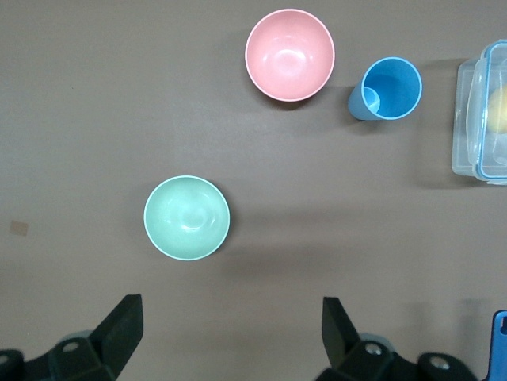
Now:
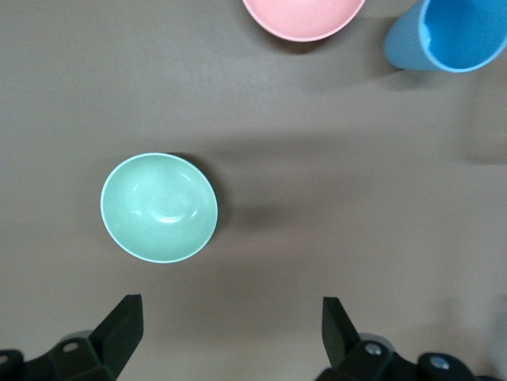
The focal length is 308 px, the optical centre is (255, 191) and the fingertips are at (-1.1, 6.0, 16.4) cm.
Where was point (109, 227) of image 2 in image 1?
[149, 232]
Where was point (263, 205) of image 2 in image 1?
[264, 219]
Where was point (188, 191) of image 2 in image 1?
[207, 207]
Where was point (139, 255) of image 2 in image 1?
[169, 254]
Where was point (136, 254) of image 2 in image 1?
[167, 253]
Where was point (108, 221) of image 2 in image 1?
[148, 227]
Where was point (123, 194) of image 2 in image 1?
[161, 206]
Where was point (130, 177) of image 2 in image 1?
[167, 194]
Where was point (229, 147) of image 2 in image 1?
[239, 175]
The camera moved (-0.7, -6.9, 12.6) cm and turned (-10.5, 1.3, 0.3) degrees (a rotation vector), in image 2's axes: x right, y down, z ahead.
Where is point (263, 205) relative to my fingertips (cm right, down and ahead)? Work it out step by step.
Same point in image 1: (264, 219)
Lens distortion: small
Without the rotation = (264, 219) rotated by (10.5, -1.3, -0.3) degrees = (257, 162)
Disparity in y = 162 - 205 = -43 px
Pixels from centre = 162 - 191 = -29 px
Depth = (focal length × move down - pixels from centre × move ahead) / disparity = (308 × (-6.9) - (-29) × 12.6) / (-43) = (-2125.2 - (-365.4)) / (-43) = -1759.8 / (-43) = 40.9 cm
Right of the camera = (x - centre x) × depth / focal length = (263 - 255) × 40.9 / 308 = 1.1 cm
Down from the camera = (y - centre y) × depth / focal length = (205 - 191) × 40.9 / 308 = 1.9 cm
From the fingertips = (right, down, depth) - fingertips = (1.1, 1.9, 40.9) - (-1.1, 6.0, 16.4) = (2.2, -4.1, 24.5) cm
Between the fingers? no
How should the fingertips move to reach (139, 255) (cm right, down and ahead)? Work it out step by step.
Same point in image 1: (169, 254)
Lens distortion: small
Without the rotation = (169, 254) rotated by (10.5, -1.3, -0.3) degrees = (163, 197)
Disparity in y = 197 - 255 = -58 px
Pixels from centre = 197 - 191 = 6 px
Depth = (focal length × move down - pixels from centre × move ahead) / disparity = (308 × (-6.9) - 6 × 12.6) / (-58) = (-2125.2 - 75.6) / (-58) = -2200.8 / (-58) = 37.9 cm
Right of the camera = (x - centre x) × depth / focal length = (139 - 255) × 37.9 / 308 = -14.3 cm
Down from the camera = (y - centre y) × depth / focal length = (255 - 191) × 37.9 / 308 = 7.9 cm
From the fingertips = (right, down, depth) - fingertips = (-14.3, 7.9, 37.9) - (-1.1, 6.0, 16.4) = (-13.2, 1.9, 21.5) cm
Between the fingers? no
